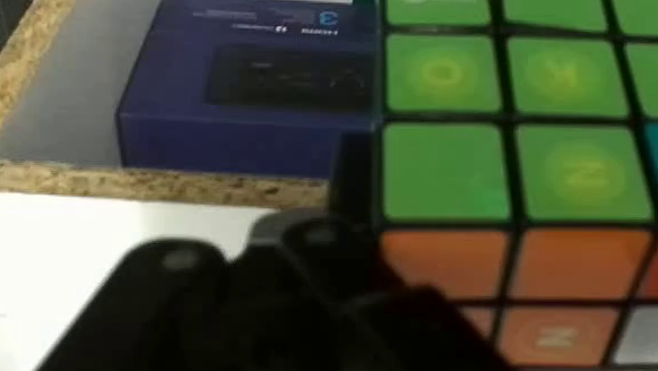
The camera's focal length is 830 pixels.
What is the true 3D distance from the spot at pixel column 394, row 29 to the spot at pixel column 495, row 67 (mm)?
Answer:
20 millimeters.
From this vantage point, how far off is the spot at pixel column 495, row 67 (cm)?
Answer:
14.1 centimeters.
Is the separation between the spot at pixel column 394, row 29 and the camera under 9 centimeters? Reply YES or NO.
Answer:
NO.
